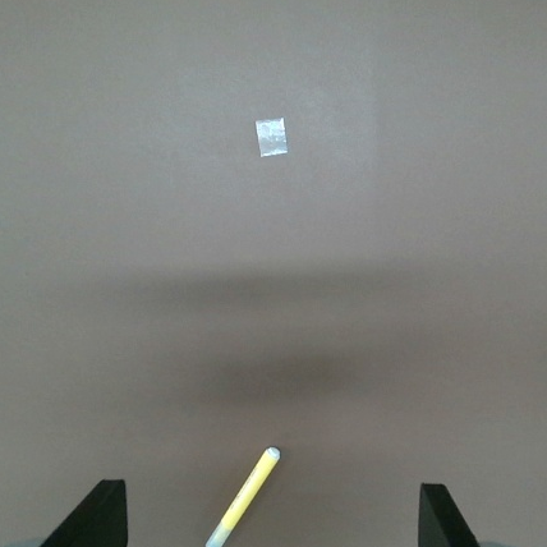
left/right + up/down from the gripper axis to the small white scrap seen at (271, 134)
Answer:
left: 0.8 inches / up: 7.3 inches
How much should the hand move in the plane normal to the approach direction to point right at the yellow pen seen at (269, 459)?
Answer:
left: 1.0 inches / down: 4.7 inches
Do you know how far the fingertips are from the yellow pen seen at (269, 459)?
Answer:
approximately 13.4 inches
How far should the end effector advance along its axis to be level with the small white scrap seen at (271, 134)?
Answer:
approximately 11.0 inches
